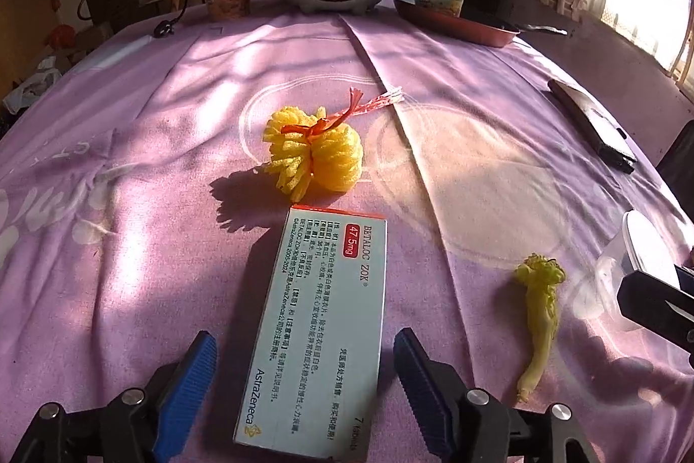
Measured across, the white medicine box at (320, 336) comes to 4.6 centimetres.
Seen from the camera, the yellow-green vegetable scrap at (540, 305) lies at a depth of 11.5 centimetres.
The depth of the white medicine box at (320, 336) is 11.1 centimetres.
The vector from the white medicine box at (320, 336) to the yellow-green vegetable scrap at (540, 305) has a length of 10.6 centimetres.
